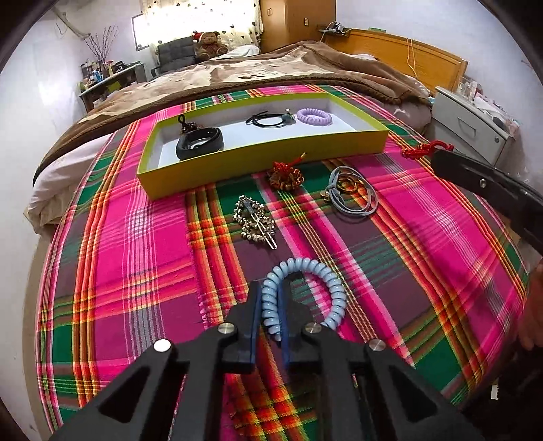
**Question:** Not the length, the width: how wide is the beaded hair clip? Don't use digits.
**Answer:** four centimetres

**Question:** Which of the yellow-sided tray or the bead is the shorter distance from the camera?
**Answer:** the yellow-sided tray

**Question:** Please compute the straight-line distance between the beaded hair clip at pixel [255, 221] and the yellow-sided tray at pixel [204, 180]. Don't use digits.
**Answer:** seven centimetres

